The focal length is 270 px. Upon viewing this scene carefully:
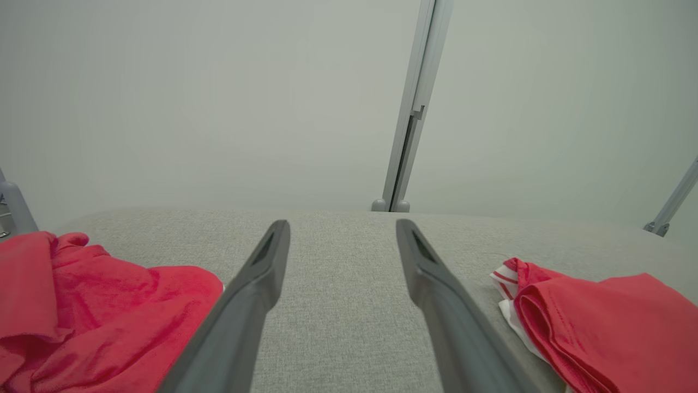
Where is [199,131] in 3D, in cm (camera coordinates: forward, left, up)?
(62.4, 35.0, 18.1)

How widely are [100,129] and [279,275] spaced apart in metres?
0.771

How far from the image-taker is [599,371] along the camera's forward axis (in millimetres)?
170

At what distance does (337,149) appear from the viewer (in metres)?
0.691

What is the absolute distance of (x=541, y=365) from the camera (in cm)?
20.6

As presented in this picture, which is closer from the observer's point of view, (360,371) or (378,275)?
(360,371)

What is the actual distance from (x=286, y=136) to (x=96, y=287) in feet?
1.732

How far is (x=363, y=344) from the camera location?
21.0 centimetres

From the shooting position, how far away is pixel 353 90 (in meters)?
0.626

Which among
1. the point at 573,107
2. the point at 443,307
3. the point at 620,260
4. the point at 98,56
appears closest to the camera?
the point at 443,307

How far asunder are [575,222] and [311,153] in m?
0.587

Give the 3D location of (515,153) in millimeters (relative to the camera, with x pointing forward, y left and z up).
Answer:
(755, -474, 159)

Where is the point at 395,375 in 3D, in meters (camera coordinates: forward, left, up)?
(0.190, -0.034, -0.119)

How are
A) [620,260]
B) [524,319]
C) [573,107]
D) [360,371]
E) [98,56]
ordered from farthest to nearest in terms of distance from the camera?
1. [573,107]
2. [98,56]
3. [620,260]
4. [524,319]
5. [360,371]

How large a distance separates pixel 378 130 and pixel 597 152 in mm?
686

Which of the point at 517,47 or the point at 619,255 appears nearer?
the point at 619,255

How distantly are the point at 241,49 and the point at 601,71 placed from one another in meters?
0.894

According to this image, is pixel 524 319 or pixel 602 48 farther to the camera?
pixel 602 48

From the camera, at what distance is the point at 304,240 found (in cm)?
33.2

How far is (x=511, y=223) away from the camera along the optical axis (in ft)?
1.508

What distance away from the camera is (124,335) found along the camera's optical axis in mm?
164

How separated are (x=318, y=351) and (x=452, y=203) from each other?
2.349 feet

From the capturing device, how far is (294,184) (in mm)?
722
